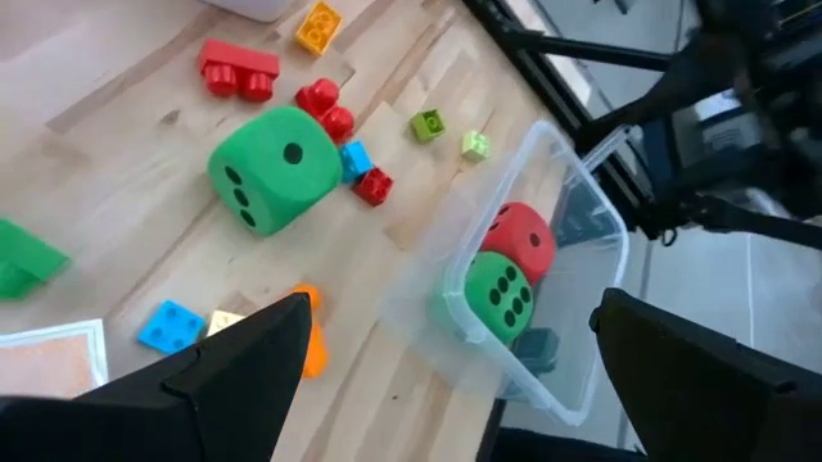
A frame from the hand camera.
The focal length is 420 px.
Fingers open to 7 cm. Is the green die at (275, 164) narrow enough for them? (yes/no)
=> No.
quick one: does the green die move right or left to get to the small green block at (475, 140)?
=> Right.
Would getting the green die to the small green block at (475, 140) involve moving it closer to the camera or farther from the camera?
=> Farther.
